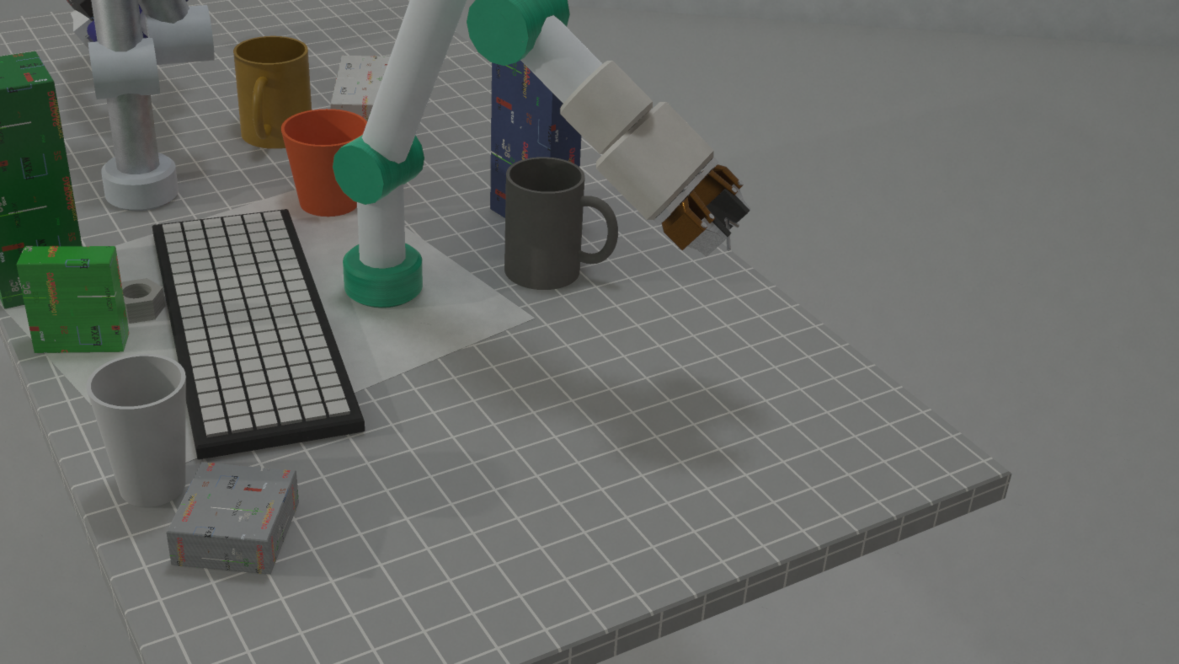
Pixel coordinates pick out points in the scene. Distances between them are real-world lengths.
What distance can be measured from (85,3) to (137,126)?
28.0 cm

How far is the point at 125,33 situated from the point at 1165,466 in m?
1.73

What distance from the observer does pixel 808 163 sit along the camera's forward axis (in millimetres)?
3130

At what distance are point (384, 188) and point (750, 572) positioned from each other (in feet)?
1.50

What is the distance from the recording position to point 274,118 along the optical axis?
59.82 inches

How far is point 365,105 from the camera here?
1.47 meters

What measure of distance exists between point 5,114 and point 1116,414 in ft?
6.13

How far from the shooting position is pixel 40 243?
4.064 feet

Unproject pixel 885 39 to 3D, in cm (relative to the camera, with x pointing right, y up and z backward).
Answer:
(78.4, 77.5, -376.9)

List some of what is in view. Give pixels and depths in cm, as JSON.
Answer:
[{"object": "box", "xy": [233, 518], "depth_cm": 99.4}]

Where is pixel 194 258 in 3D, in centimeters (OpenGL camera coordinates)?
(-36.4, 6.8, -130.9)

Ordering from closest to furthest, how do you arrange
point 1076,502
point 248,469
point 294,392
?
point 248,469, point 294,392, point 1076,502

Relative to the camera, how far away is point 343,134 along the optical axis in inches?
56.66

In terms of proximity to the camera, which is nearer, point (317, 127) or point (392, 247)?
point (392, 247)

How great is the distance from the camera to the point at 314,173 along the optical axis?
1.38 meters

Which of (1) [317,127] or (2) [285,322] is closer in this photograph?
(2) [285,322]

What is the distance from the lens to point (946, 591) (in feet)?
6.62

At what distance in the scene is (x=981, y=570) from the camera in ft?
6.76
